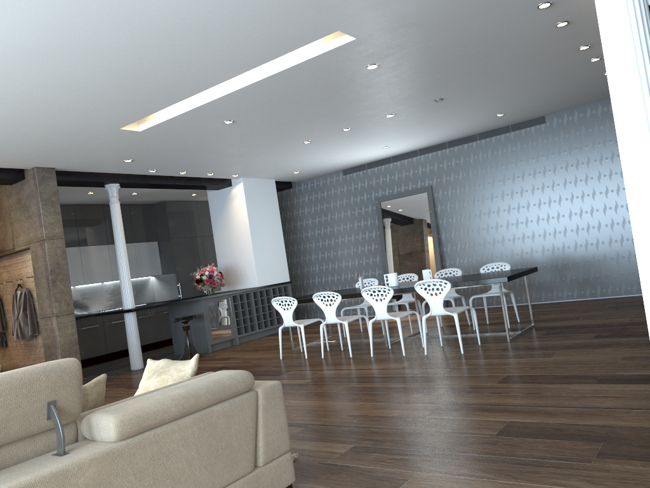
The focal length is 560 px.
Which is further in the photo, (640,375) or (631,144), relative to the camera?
(640,375)

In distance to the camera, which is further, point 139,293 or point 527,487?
point 139,293

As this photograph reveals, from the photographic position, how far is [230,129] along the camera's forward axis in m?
7.00

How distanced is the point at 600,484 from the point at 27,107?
5309mm

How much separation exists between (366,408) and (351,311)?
703 cm

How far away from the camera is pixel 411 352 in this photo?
6.56 metres

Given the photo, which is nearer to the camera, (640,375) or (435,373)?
(640,375)

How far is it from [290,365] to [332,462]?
3.62 m

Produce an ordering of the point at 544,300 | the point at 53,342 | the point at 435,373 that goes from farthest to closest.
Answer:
the point at 544,300 > the point at 53,342 > the point at 435,373

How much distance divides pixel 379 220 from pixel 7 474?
9.20 m

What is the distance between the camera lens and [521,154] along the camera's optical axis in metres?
9.29

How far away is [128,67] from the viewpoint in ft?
15.1

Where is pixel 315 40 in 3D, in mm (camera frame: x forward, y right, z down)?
(4632, -81, -1674)

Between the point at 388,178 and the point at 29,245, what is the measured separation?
6.23 metres

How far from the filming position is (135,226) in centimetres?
1165

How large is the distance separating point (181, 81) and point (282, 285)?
253 inches

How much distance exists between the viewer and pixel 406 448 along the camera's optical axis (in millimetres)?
3370

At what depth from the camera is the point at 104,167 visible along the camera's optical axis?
8010mm

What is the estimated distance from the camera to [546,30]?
205 inches

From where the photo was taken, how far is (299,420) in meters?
4.35

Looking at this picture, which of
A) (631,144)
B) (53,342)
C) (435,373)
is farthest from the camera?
(53,342)

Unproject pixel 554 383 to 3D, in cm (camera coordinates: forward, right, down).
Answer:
(431, 176, 107)

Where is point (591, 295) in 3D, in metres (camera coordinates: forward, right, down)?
(8.80, 4.17, 0.80)
